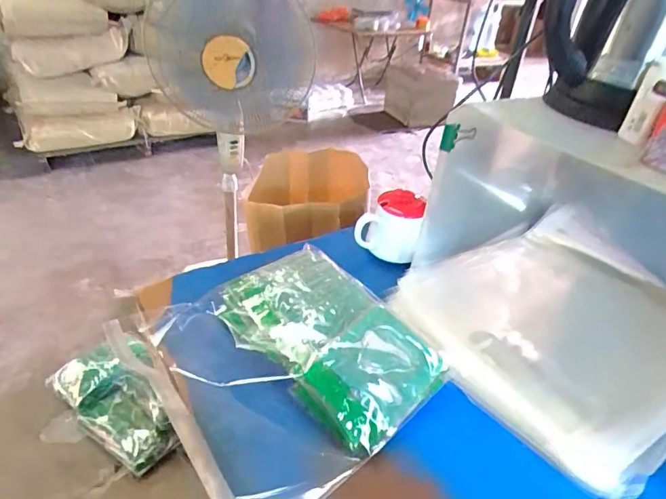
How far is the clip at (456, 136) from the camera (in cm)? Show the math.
Endpoints: (441, 137), (475, 137)
Real size ≈ 4.2 cm
Size in pixels = 475 − 441 = 34 px
Focal length ≈ 460 px
Distance from the camera = focal length × real size ÷ size in pixels = 460 × 4.2 ÷ 34 = 56.8 cm
